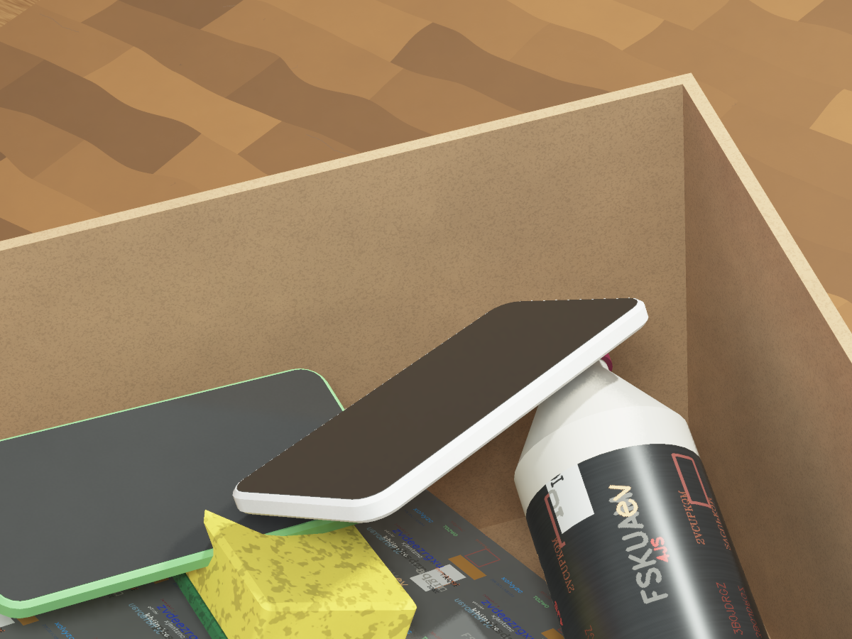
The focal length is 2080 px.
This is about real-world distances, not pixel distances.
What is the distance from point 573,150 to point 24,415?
0.768ft

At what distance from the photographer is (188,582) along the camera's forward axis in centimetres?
72.5

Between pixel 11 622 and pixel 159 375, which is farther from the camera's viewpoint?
pixel 159 375

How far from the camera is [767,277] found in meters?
0.733

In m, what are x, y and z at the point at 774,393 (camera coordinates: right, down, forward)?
(0.128, 0.027, 0.760)

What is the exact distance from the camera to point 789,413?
2.455 feet

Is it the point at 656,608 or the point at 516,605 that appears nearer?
the point at 656,608

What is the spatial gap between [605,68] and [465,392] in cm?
47.9

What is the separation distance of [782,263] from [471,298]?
0.501 ft

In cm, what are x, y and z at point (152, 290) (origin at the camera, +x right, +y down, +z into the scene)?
(-10.2, -1.1, 77.7)

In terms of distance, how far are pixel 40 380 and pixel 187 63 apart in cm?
43.6

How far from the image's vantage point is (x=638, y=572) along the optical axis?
693 mm

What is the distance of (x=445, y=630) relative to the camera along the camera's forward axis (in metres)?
0.750

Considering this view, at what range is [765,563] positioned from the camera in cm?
83.4

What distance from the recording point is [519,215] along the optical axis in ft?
2.624

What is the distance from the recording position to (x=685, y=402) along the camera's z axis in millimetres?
895

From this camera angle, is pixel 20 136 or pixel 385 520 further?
pixel 20 136

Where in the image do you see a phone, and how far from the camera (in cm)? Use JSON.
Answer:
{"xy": [438, 410], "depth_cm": 70.1}
